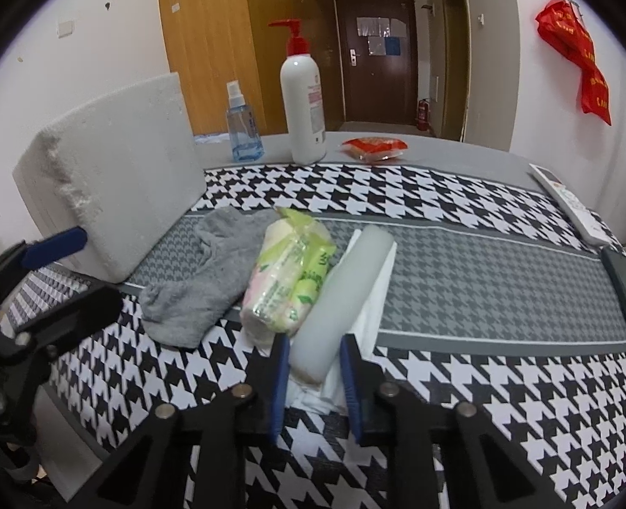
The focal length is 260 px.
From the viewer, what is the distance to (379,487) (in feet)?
0.244

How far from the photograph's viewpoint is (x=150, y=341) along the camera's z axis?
0.472 feet

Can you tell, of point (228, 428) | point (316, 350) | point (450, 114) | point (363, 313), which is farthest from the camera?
point (450, 114)

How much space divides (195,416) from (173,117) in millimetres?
275

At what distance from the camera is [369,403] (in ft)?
0.232

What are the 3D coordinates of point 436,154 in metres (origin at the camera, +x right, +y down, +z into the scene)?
(0.180, -0.151, 0.332)

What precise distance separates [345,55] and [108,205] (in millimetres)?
3784

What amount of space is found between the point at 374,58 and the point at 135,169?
373.1 cm

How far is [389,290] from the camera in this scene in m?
0.157

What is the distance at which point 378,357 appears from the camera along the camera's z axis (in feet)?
0.410

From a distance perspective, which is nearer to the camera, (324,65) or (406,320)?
(406,320)

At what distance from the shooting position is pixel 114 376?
12.3 cm

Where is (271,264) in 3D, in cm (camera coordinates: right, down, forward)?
(-2.3, 0.5, 14.1)

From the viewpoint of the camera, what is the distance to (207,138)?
4.413 feet

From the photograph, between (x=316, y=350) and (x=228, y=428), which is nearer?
(x=228, y=428)

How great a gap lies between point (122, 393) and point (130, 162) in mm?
189

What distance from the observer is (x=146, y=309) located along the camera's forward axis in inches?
5.41
